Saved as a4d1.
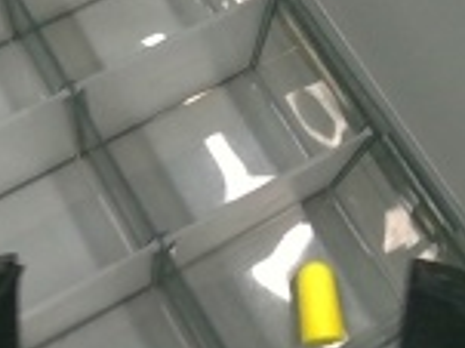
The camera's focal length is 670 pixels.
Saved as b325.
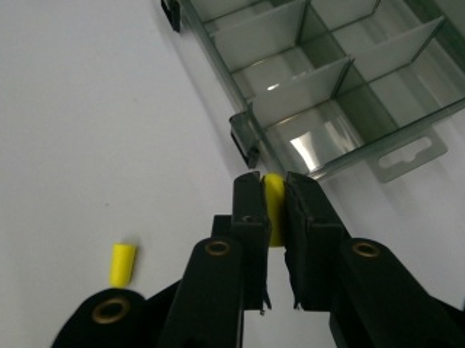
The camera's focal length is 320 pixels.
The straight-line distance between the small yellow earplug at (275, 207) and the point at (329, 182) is 11.6 cm.
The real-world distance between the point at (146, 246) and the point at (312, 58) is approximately 16.3 cm.
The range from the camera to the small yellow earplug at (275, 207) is 9.0 cm.
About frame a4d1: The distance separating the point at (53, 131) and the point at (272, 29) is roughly 8.2 cm.
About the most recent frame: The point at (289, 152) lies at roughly 20.0 cm from the camera.
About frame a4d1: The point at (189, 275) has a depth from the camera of 20.4 cm.
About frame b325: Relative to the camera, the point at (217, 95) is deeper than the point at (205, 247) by 14.9 cm.
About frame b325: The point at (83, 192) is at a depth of 20.2 cm.
